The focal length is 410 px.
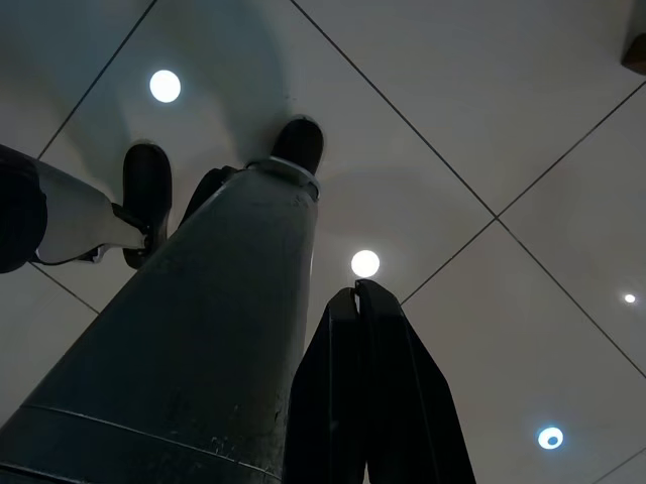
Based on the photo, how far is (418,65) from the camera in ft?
1.810

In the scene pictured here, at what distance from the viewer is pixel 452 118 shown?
57.1cm

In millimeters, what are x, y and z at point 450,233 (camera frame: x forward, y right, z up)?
(629, 197, 4)

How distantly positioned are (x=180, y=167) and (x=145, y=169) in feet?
0.156

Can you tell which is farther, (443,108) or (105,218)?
(443,108)

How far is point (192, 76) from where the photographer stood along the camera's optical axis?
560 mm

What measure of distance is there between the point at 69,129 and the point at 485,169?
1.964 feet

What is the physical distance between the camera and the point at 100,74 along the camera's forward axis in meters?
0.565

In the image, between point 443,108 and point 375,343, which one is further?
point 443,108

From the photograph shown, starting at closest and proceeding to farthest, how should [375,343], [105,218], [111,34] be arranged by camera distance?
[375,343], [105,218], [111,34]

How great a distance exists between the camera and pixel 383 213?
2.022 feet

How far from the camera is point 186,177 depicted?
593mm

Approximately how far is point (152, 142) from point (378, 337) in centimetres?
58.5

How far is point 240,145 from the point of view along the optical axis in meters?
0.581

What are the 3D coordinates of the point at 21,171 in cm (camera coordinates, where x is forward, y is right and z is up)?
(28.1, -20.7, 4.4)

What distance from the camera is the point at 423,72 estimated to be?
1.818 ft

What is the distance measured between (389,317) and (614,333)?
0.782 meters

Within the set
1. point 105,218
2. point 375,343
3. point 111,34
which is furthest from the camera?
point 111,34

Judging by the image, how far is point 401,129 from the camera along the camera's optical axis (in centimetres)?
58.0

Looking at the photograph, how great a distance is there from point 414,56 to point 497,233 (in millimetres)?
292

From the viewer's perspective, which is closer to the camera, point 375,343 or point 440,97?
point 375,343

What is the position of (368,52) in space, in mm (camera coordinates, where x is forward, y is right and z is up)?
(549, 62, 245)
